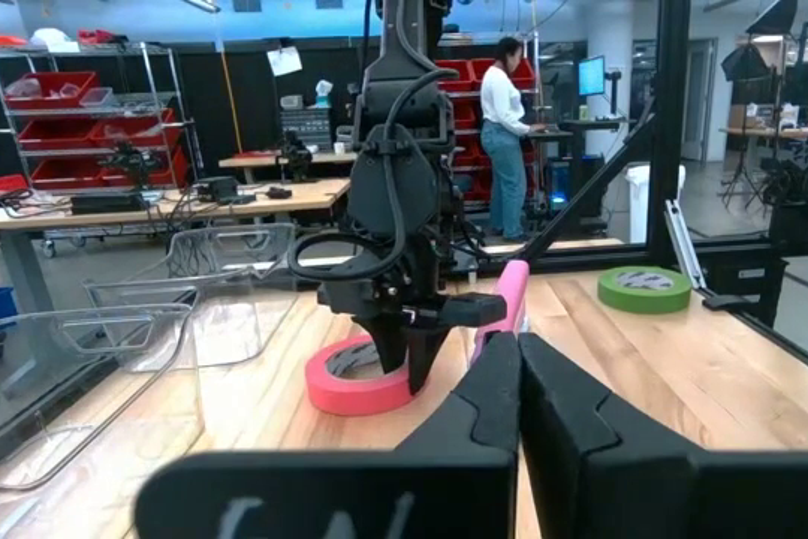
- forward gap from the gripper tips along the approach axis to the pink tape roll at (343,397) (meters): 0.27
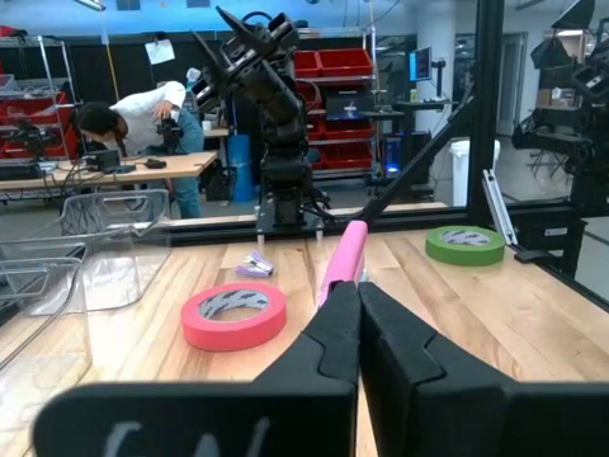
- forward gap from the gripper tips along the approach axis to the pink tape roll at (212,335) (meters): 0.27
